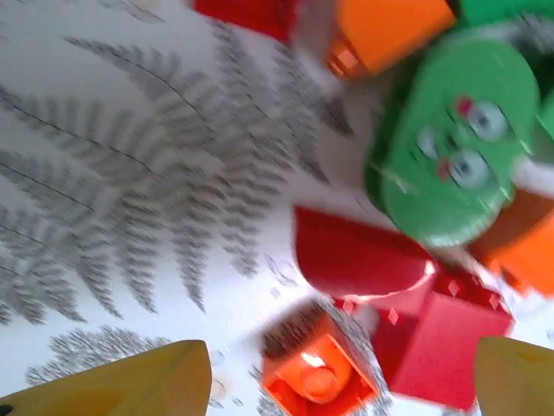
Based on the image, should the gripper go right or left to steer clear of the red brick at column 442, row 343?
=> left
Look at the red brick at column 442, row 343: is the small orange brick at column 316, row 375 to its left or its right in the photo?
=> left
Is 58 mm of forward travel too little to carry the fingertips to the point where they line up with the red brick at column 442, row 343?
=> no
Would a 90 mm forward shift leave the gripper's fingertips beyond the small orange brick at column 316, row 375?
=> yes
